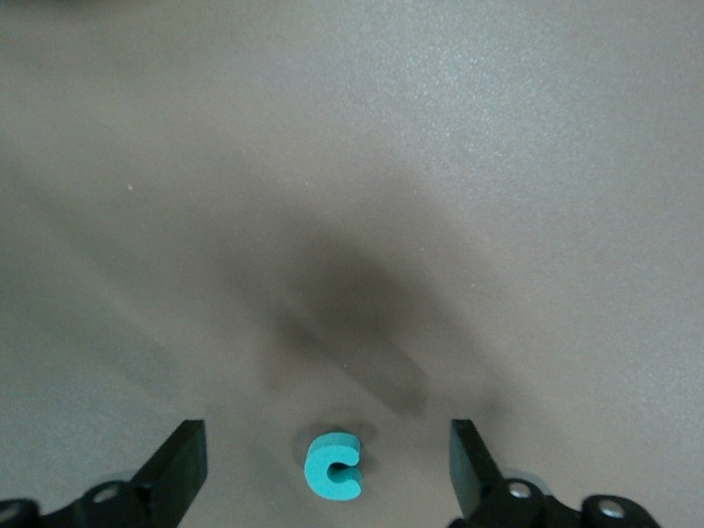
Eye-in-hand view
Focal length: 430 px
Distance from the spot at pixel (441, 425) to the spot at pixel (208, 265)? [centimetres] 10.3 centimeters
What is the Euclidean distance between the spot at pixel (678, 328) and the spot at pixel (31, 33)? [centimetres] 23.6 centimeters
Tell me the distance from the viewpoint to the spot at pixel (441, 425). [centimetres] 15.8 centimeters
How far into the scene is the spot at pixel (208, 265), counting from the camera? [centimetres] 15.0 centimeters
How far away from the viewer does the spot at pixel (391, 133) sit? [centimetres] 13.7 centimeters
Estimate how far from the lens the spot at pixel (256, 375) is. [centimetres] 15.9 centimeters
